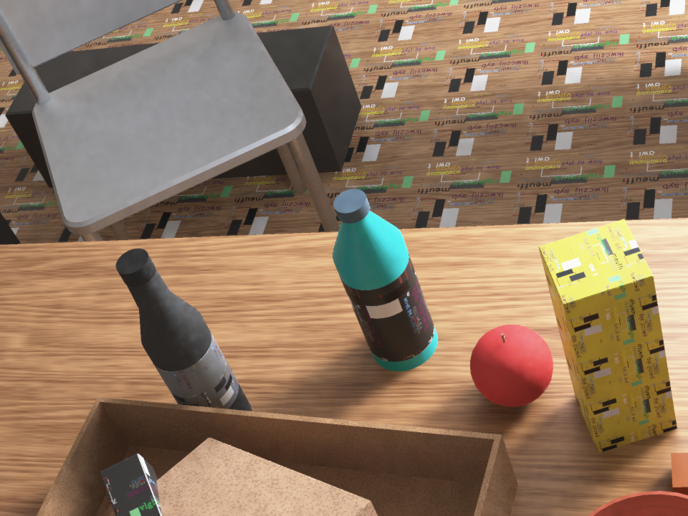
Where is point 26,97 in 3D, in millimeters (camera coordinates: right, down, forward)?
(-707, -357, 2791)

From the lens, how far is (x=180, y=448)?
121.5cm

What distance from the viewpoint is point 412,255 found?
131.8 cm

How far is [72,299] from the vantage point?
1421 millimetres

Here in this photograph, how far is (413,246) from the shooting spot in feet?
4.352

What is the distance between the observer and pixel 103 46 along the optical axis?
3.301 m

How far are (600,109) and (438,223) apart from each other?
0.428m

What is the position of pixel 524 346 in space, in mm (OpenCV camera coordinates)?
(160, 78, 1107)

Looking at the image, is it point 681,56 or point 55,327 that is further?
point 681,56

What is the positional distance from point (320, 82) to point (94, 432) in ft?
4.917

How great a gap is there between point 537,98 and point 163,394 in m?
1.585

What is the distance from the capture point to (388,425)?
1.077m

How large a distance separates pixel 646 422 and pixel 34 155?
2.063 metres

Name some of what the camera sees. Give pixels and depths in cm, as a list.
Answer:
- bottle [382, 285]: 112.9 cm

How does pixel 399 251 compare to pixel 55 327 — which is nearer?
pixel 399 251

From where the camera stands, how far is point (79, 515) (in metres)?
1.169

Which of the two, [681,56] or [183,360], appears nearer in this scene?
[183,360]

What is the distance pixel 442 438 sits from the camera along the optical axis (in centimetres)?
106.0
